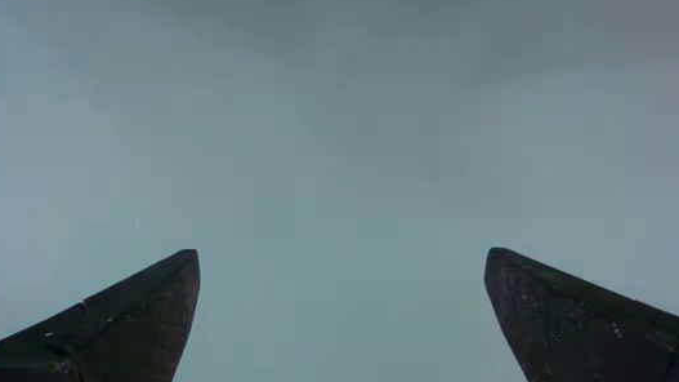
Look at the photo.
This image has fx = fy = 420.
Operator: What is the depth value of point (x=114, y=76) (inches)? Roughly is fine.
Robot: 8 in
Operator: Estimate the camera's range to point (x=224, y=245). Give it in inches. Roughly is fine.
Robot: 10 in
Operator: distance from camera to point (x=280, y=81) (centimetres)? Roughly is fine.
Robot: 19 cm
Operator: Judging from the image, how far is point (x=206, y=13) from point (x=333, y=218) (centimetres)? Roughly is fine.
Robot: 12 cm
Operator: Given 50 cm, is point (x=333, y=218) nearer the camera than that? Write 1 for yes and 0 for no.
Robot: 1
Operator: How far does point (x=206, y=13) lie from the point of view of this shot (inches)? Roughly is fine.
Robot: 7 in
